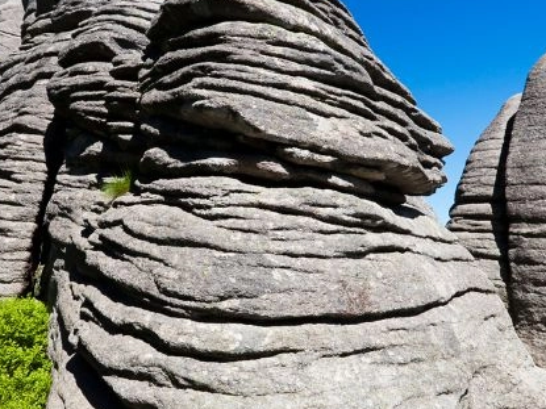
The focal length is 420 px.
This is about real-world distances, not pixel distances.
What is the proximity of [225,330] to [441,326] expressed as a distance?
3.91m

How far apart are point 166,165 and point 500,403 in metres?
7.72

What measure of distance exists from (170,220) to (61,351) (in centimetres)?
443

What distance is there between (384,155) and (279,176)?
2213 millimetres

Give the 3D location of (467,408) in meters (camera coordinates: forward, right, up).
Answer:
(7.32, 3.26, -3.43)

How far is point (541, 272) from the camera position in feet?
40.3

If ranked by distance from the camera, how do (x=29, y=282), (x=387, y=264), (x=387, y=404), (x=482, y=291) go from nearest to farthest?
(x=387, y=404) < (x=387, y=264) < (x=482, y=291) < (x=29, y=282)

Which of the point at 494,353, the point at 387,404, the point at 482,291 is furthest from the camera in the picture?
the point at 482,291

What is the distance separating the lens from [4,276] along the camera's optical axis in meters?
12.8

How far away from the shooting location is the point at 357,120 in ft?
27.7

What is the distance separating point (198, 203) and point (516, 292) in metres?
10.3

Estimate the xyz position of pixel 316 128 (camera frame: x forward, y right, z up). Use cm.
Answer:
(764, 76, 137)

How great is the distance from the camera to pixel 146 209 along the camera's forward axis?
25.6 ft

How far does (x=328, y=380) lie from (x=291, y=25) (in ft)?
20.9

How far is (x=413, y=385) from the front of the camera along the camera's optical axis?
21.3ft

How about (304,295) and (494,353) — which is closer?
(304,295)

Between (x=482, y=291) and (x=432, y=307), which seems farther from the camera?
(x=482, y=291)

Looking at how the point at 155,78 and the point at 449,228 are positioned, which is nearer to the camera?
the point at 155,78

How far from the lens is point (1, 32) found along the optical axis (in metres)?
35.7

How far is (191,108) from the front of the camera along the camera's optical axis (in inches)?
299

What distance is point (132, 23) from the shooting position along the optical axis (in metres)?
14.0

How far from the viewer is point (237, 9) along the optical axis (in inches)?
316

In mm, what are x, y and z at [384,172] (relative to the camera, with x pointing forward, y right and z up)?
(8697, 2241, 645)
